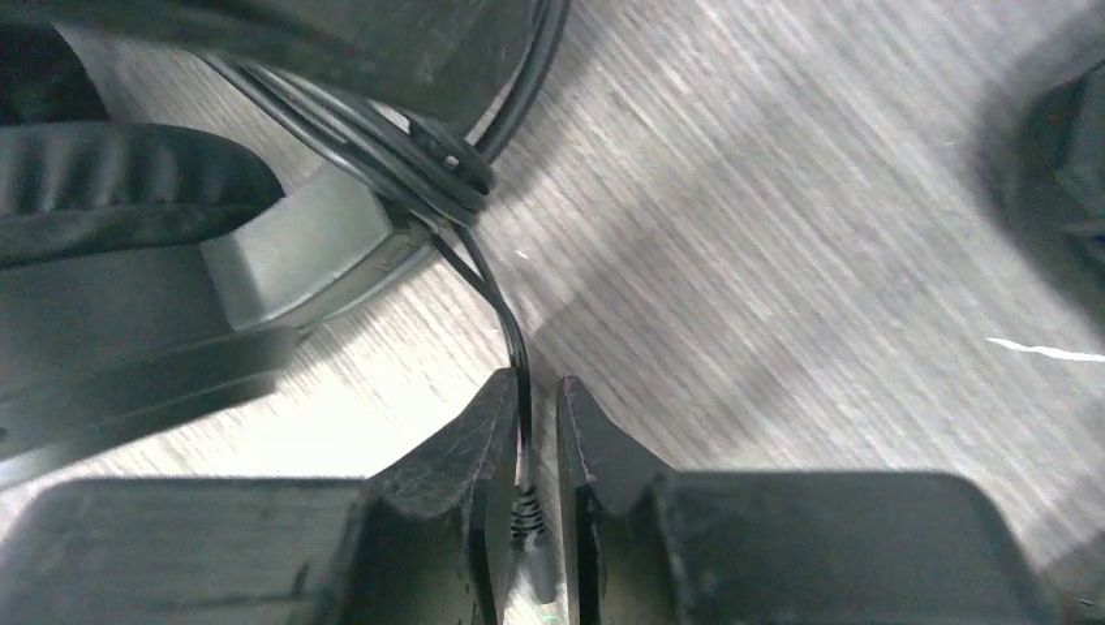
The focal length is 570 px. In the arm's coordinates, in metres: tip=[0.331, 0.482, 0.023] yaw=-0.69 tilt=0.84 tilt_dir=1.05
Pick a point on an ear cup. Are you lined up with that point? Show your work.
Ear cup: pixel (112, 188)
Spot straight below the gripper: (537, 384)
Gap right in the image ≈ -0.057 m
Gap up in the image ≈ 0.042 m
Image right, in the arm's axes = (cos(yaw), sin(yaw)) = (cos(-0.69), sin(-0.69)) = (0.771, -0.637)
Image up, in the arm's axes = (-sin(yaw), cos(yaw)) = (0.637, 0.771)
Move = gap right * image right + gap up * image up = -0.057 * (0.771, -0.637) + 0.042 * (0.637, 0.771) = (-0.017, 0.069) m
Goal = tip + move = (0.331, 0.482) + (-0.017, 0.069) = (0.314, 0.551) m
Length of the move = sqrt((-0.017)^2 + 0.069^2) = 0.071 m
Lined up (within 0.02 m)? 0.071 >= 0.02, so no
